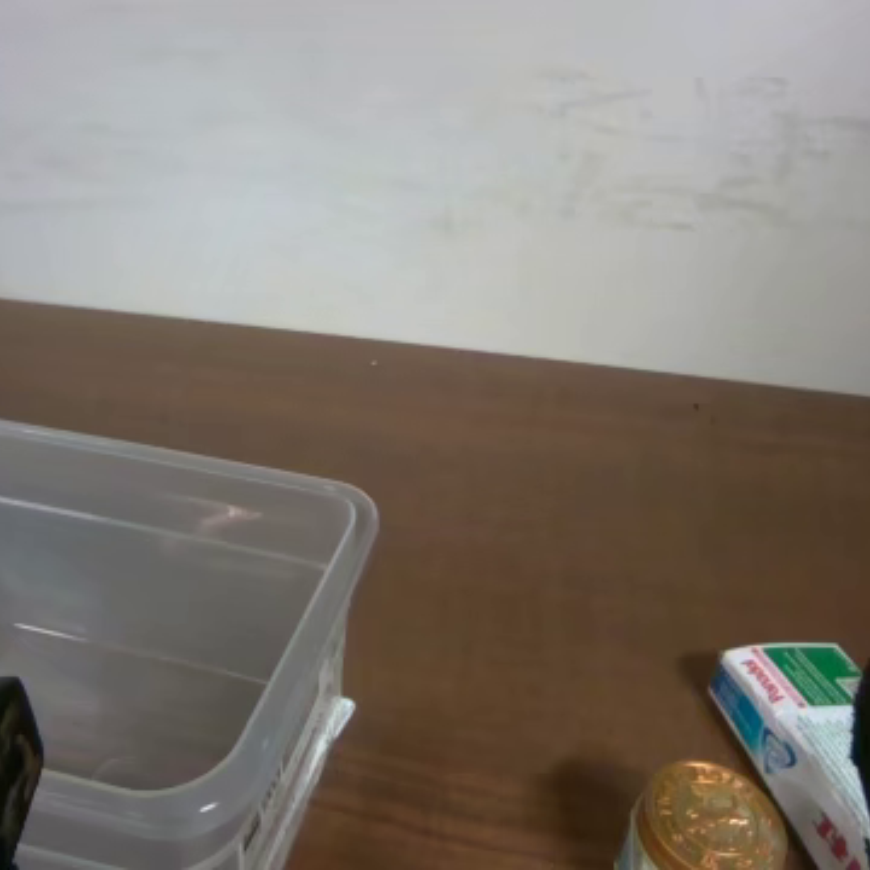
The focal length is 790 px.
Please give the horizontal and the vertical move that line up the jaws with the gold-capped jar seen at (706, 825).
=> 0.082 m to the right / 0.121 m down.
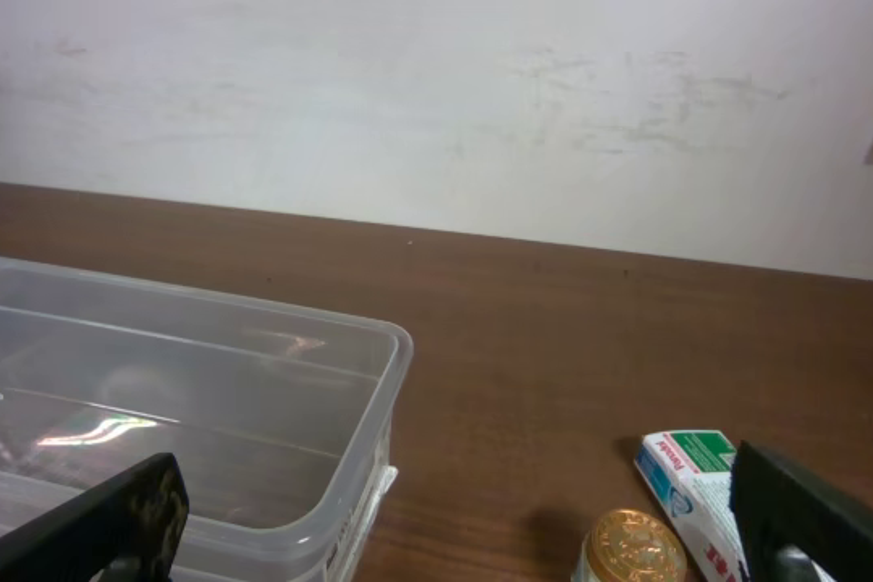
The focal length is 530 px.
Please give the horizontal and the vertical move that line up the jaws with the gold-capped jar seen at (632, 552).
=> 0.082 m to the right / 0.121 m down.
